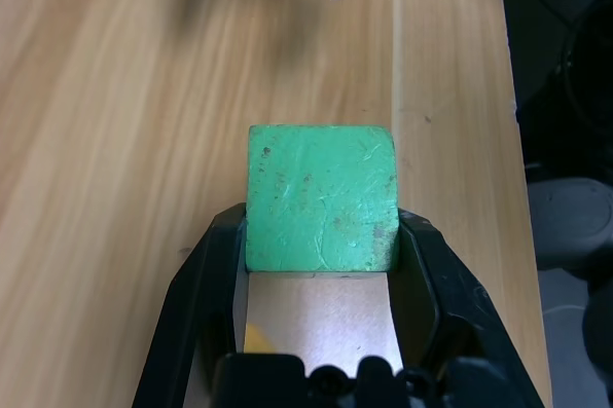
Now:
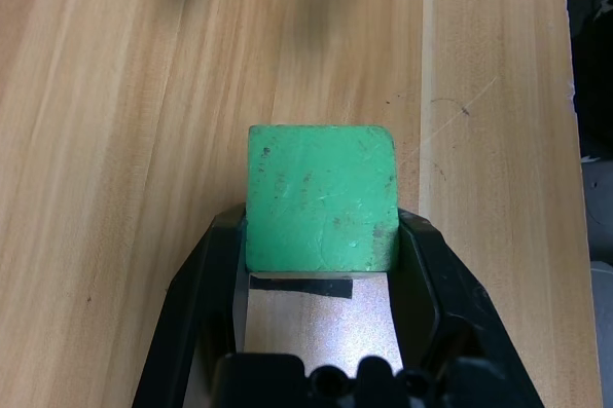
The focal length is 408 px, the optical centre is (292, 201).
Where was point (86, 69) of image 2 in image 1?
[120, 77]
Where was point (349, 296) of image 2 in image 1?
hidden
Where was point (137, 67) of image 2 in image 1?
[161, 77]
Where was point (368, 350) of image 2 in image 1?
[347, 304]
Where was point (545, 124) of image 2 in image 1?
[493, 131]
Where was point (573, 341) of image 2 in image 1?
[516, 301]
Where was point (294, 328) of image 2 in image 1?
[285, 284]
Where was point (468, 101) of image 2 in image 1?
[430, 111]
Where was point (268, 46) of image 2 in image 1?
[268, 64]
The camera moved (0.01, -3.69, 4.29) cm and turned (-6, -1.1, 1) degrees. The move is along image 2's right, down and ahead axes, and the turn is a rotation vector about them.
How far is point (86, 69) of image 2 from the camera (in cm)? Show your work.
In image 1: (120, 77)
Lens distortion: small
With the camera's turn undone = (120, 77) rotated by (6, 1.1, -1) degrees = (120, 33)
Disparity in y = 33 - 69 = -36 px
Pixels from centre = 33 - 201 = -168 px
Depth = (focal length * move down - pixels from centre * move ahead) / disparity = (408 * (-3.69) - (-168) * 4.29) / (-36) = (-1505.52 - (-720.72)) / (-36) = -784.8 / (-36) = 21.8 cm
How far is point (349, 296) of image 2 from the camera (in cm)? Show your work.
In image 1: hidden, so can't triangulate
Depth by eye ≈ 19.6 cm
